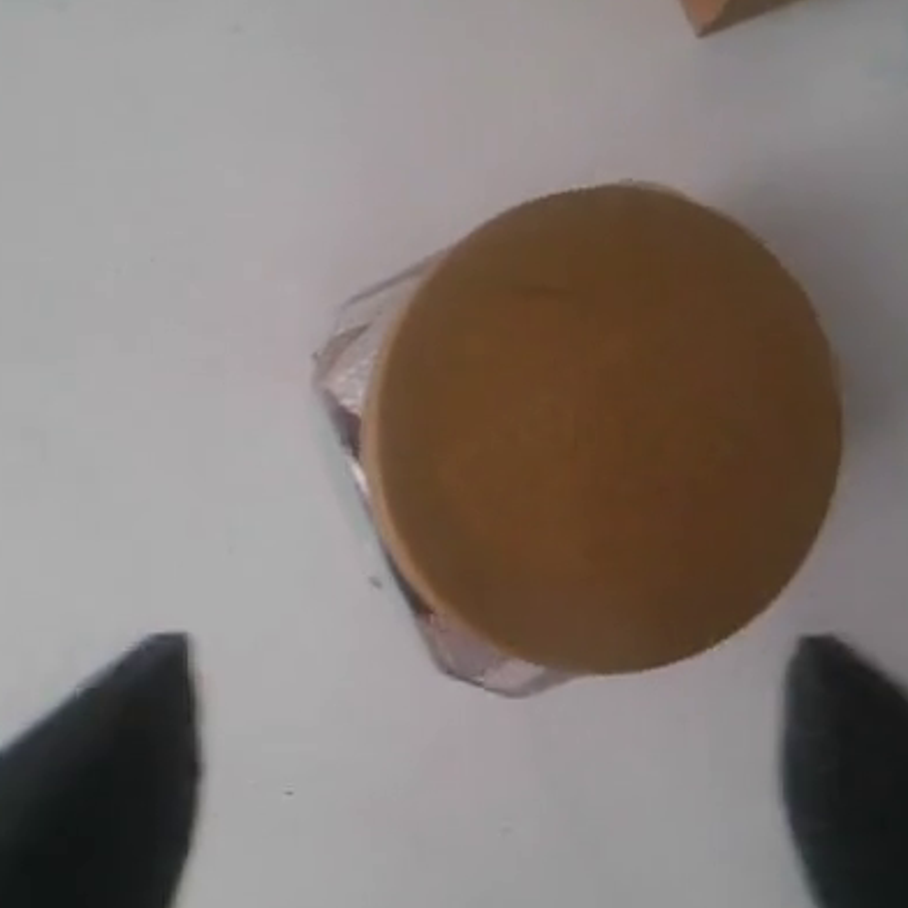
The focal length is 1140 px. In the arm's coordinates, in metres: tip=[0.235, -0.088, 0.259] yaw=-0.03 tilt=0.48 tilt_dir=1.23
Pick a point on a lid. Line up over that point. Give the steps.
Lid: pixel (601, 431)
Going straight down, the gripper lands at: (365, 583)
Offset right in the image ≈ 0.037 m
Offset up in the image ≈ 0.038 m
Image right, in the arm's axes = (cos(yaw), sin(yaw)) = (cos(-0.03), sin(-0.03)) = (1.000, -0.030)
Image up, in the arm's axes = (-sin(yaw), cos(yaw)) = (0.030, 1.000)
Move = offset right × image right + offset up × image up = 0.037 × (1.000, -0.030) + 0.038 × (0.030, 1.000) = (0.038, 0.037) m
Target = tip + move = (0.235, -0.088) + (0.038, 0.037) = (0.273, -0.051) m
Length of the move = √(0.038² + 0.037²) = 0.053 m
Already lined up (within 0.02 m)? 0.053 ≥ 0.02, so no
